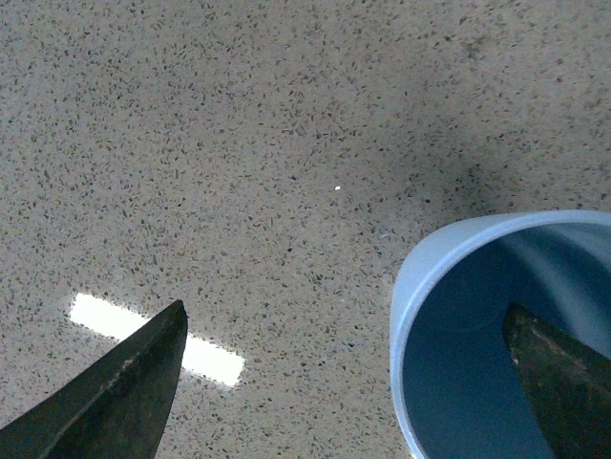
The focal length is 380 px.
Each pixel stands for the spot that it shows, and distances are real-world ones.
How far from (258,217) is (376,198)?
2.45 inches

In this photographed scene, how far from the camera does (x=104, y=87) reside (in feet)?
0.696

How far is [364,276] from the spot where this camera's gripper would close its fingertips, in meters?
0.095

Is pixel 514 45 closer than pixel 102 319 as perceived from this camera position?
Yes

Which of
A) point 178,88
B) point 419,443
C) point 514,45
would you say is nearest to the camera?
point 419,443

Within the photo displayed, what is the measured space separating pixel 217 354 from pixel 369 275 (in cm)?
9.2

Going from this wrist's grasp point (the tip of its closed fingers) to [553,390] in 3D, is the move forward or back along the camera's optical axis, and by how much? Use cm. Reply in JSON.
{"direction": "back", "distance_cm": 2.0}

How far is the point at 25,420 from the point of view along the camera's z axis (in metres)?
0.061

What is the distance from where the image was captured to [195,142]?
206 millimetres

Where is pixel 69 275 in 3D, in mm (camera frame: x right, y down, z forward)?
(-134, 23, 215)

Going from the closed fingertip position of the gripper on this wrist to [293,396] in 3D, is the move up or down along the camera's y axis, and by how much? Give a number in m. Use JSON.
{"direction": "down", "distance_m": 0.064}

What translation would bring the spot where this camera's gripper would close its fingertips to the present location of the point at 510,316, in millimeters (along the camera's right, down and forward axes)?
(44, 0, -4)

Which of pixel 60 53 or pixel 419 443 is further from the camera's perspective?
pixel 60 53

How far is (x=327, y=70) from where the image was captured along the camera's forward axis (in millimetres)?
197

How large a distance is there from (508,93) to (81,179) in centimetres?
23.1

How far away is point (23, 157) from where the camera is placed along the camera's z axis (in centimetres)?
21.8

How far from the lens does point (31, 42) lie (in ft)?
0.713

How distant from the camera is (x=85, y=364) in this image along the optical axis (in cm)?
21.4

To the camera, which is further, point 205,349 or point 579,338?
point 205,349

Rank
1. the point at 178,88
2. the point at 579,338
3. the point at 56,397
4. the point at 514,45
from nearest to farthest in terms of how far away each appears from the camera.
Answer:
the point at 56,397, the point at 579,338, the point at 514,45, the point at 178,88

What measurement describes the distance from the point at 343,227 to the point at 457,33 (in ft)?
0.366

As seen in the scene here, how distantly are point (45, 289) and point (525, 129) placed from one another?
272 millimetres

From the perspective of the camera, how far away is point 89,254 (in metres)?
0.213

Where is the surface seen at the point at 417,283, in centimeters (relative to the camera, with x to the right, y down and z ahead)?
(2.7, 1.2, 9.2)

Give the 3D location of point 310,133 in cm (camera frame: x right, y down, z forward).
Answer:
(0.3, -5.3, 19.8)

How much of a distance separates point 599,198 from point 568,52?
0.234 ft

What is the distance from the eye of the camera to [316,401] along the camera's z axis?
199 millimetres
